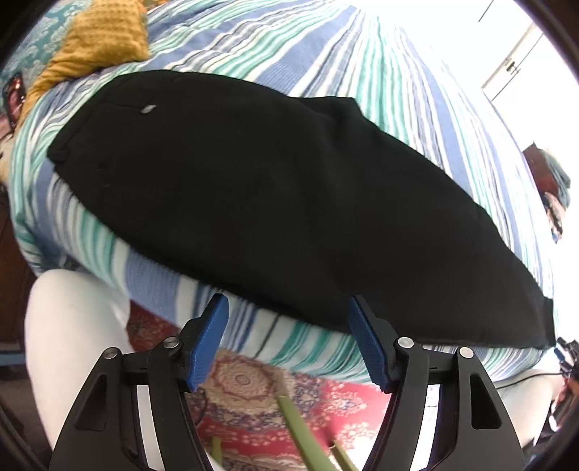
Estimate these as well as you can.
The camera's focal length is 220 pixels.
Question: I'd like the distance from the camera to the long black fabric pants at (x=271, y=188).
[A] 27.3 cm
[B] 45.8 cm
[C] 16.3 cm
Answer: C

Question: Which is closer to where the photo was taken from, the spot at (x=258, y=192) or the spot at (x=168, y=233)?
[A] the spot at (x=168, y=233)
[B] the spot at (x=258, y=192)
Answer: A

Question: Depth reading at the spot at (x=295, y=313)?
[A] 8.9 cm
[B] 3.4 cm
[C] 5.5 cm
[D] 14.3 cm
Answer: D

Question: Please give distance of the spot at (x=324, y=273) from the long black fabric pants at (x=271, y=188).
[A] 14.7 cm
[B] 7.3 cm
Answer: B

